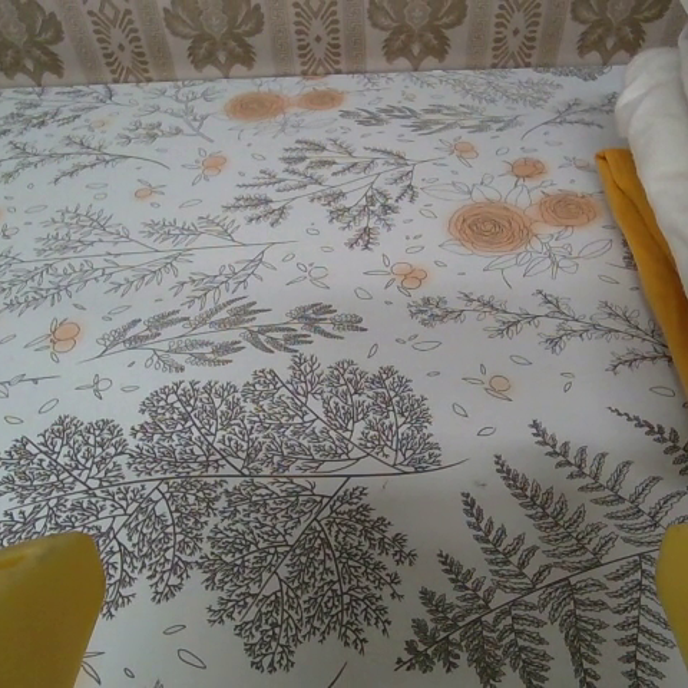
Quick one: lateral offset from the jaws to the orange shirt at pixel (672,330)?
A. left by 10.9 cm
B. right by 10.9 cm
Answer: B
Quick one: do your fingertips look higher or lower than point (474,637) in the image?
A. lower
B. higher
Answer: B
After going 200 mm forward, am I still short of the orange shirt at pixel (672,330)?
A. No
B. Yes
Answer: A
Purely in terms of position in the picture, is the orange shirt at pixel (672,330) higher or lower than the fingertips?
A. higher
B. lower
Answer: A
